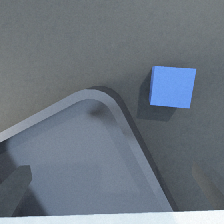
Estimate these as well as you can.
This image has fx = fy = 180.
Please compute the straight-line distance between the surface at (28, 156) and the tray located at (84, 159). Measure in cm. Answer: 6.4
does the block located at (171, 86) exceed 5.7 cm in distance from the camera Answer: Yes
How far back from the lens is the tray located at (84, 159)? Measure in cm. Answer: 19.3
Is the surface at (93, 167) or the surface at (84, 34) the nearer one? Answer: surface at (84, 34)
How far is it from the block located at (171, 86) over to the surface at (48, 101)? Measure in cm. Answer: 12.1
